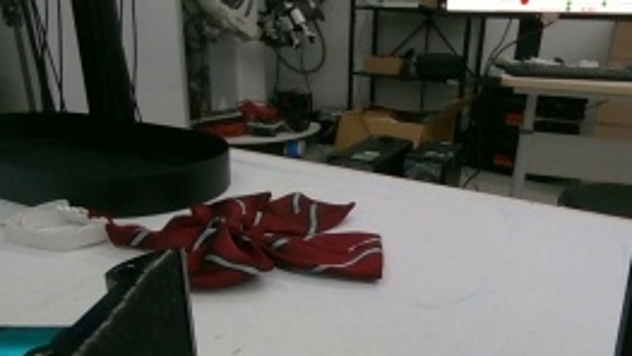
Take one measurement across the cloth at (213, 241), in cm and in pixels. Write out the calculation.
Real size ≈ 14.6 cm
Endpoints: (124, 247), (362, 233)
Size in the image = sqrt((362 - 124)^2 + (247 - 233)^2) = 238 px
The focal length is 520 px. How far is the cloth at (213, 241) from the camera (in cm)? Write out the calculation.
Depth = focal length * real size / size in the image = 520 * 14.6 / 238 = 31.9 cm
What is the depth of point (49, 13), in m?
1.639
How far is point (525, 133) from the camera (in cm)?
179.1
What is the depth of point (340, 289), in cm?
27.8
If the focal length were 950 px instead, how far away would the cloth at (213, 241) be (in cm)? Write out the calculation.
Depth = focal length * real size / size in the image = 950 * 14.6 / 238 = 58.3 cm
